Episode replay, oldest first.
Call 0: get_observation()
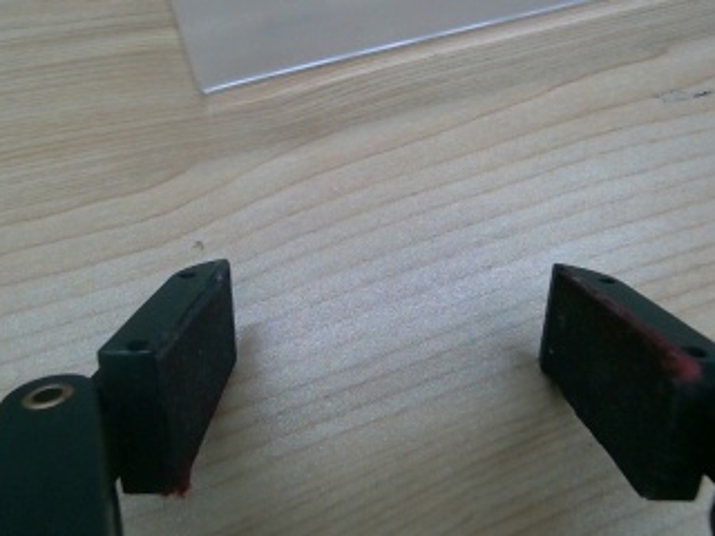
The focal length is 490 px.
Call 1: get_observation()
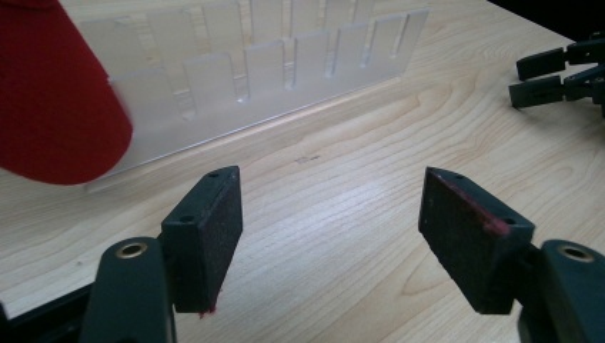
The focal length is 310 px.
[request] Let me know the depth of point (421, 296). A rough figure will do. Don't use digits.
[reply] two hundred three millimetres
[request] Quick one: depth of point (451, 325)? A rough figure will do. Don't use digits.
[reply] one hundred ninety-three millimetres
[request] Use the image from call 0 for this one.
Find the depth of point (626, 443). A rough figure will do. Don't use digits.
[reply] ninety-two millimetres
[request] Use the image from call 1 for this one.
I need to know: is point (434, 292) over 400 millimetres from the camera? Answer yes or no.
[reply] no
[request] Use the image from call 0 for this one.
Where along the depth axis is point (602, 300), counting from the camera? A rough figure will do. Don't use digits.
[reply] ninety-five millimetres
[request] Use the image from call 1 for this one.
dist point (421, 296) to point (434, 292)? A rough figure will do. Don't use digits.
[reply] ten millimetres
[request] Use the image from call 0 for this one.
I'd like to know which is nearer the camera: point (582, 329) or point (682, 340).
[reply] point (682, 340)
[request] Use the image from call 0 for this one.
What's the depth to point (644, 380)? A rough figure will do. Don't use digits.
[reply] eighty-four millimetres
